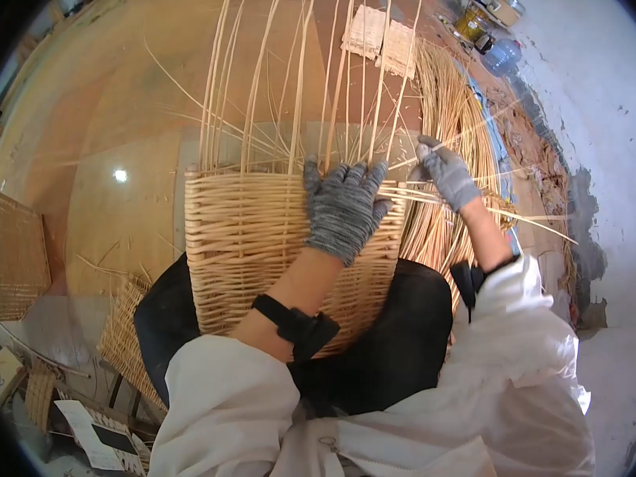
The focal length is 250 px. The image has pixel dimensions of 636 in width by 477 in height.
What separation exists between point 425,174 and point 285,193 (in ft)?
0.741

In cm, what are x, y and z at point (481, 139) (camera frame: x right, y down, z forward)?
(72.8, -45.7, 85.6)

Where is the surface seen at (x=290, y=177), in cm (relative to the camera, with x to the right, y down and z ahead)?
(-3.6, -7.8, 30.5)

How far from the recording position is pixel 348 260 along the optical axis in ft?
0.929

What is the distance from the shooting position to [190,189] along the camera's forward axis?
0.875ft

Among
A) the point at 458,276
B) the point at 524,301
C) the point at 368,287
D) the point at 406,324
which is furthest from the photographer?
the point at 368,287

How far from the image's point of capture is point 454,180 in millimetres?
284

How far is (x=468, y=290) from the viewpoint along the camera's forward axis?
283 mm

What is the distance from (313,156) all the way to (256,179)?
0.078 metres

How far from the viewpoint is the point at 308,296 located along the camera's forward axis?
10.63 inches

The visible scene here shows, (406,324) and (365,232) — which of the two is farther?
(406,324)

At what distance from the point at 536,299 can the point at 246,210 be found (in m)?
0.389

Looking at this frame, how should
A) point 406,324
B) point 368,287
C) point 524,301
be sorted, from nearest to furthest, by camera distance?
point 524,301 → point 406,324 → point 368,287

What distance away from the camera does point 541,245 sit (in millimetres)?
971

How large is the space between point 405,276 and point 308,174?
217 millimetres

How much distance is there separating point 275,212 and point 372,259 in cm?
16.7

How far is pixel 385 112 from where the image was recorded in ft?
2.999

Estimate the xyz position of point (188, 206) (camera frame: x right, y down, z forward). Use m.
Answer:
(-0.161, -0.040, 0.271)

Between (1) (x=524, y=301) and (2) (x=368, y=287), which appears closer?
(1) (x=524, y=301)

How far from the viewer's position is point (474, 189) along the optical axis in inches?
10.77

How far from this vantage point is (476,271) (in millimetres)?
287

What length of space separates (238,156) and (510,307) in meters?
0.816

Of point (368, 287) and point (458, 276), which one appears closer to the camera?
point (458, 276)
